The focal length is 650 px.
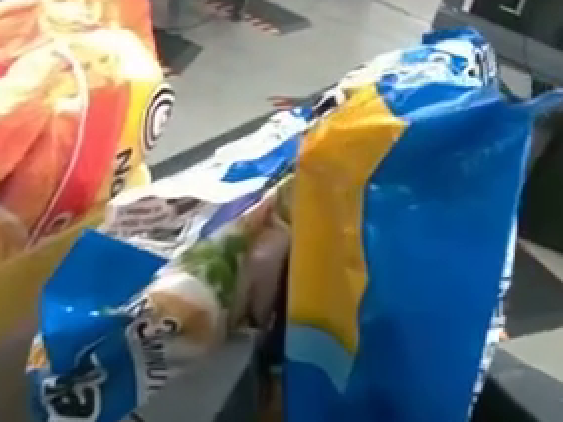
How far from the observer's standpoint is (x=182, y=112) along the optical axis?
2343mm

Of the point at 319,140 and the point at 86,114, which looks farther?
the point at 86,114

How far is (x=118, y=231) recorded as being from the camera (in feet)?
0.370

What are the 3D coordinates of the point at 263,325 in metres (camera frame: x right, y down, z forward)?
(-0.003, 0.018, 0.100)

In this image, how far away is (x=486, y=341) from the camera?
0.235 ft

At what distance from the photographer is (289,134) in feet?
0.508

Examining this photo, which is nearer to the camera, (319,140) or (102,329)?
(319,140)

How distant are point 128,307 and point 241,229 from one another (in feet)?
0.069

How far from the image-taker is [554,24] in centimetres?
265.4

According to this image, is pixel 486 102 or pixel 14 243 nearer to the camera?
pixel 486 102

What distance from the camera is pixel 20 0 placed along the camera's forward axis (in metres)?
0.160

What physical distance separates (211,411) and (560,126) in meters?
2.233

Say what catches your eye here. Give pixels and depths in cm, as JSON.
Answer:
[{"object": "yellow-and-blue packet", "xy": [390, 319], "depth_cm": 7.4}]

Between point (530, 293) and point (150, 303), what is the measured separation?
6.760 ft

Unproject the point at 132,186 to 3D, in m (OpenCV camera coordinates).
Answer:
(-0.046, -0.007, 0.202)

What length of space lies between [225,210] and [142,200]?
1.9 cm

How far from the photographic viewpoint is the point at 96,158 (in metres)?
0.177

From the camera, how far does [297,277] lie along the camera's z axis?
0.079 m
